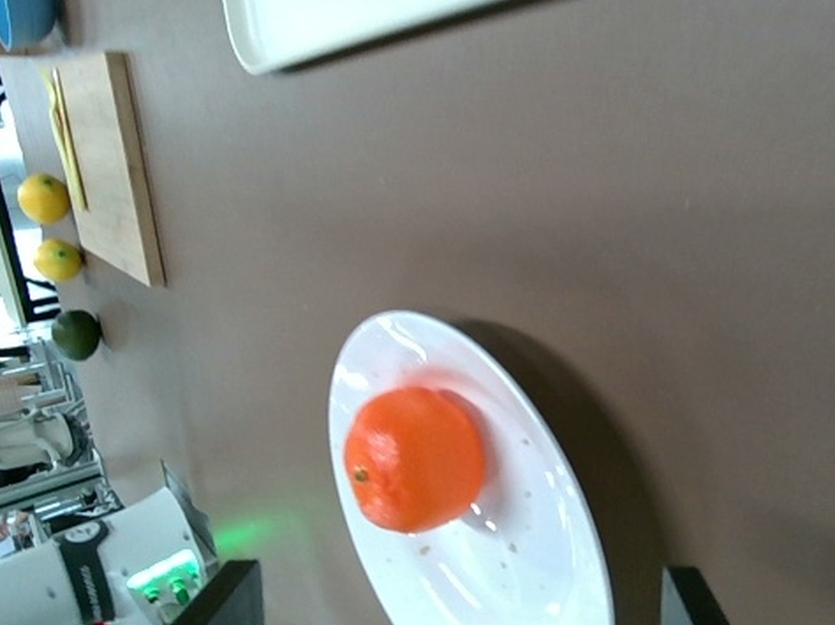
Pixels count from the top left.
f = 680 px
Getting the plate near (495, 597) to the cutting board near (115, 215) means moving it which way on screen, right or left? Left
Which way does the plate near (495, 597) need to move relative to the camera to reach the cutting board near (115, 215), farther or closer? Farther
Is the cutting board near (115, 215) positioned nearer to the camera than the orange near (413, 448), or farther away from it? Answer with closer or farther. Farther
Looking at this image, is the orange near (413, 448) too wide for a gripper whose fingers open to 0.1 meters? No
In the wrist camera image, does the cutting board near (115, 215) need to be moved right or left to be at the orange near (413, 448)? Right
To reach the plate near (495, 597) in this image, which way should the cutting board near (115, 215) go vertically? Down
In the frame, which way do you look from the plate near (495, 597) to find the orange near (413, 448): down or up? Up
